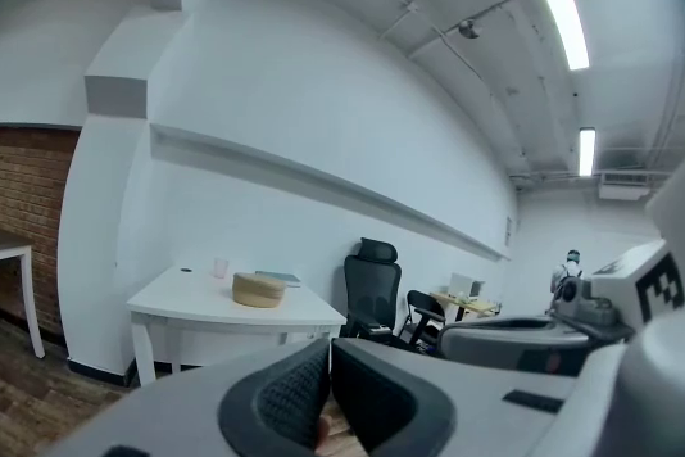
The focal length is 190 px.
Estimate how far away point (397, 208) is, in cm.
169.6
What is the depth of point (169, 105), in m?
0.72
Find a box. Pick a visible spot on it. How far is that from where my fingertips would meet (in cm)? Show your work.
Where the fingertips would meet: at (340, 328), depth ~ 11.0 cm
Box: at (258, 289), depth ~ 70.5 cm
Forward = object depth - fingertip depth = 70.5 - 11.0 = 59.5 cm
Right of the fingertips ~ -27.3 cm
Down from the fingertips ~ 13.8 cm
Total distance = sqrt(forward**2 + right**2 + down**2) = sqrt(59.5**2 + (-27.3)**2 + 13.8**2) = 66.9 cm
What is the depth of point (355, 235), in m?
1.50
